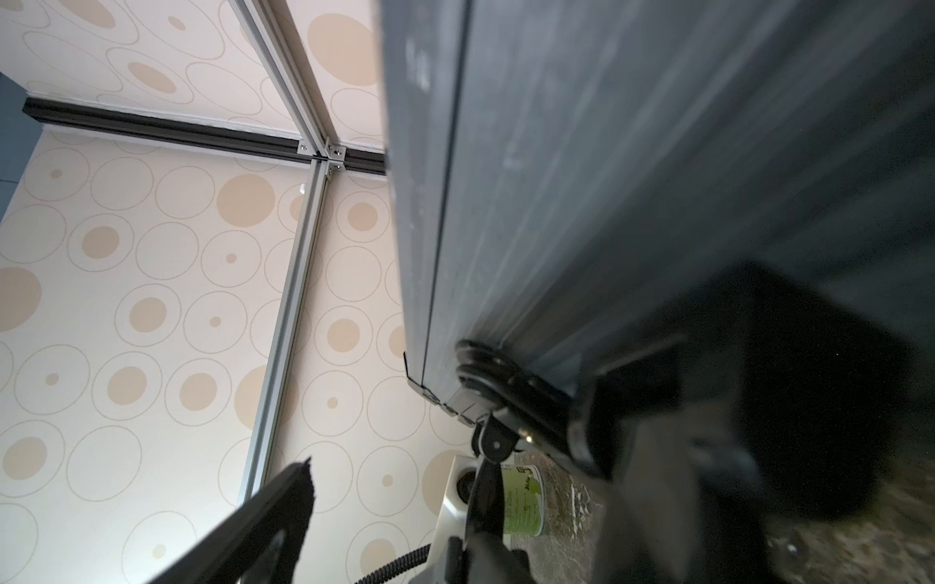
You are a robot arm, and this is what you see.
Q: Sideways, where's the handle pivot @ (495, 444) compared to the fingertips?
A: 1.2 centimetres right
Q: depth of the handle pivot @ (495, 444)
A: 14.1 centimetres
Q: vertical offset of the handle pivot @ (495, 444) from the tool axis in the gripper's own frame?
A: 3.0 centimetres down
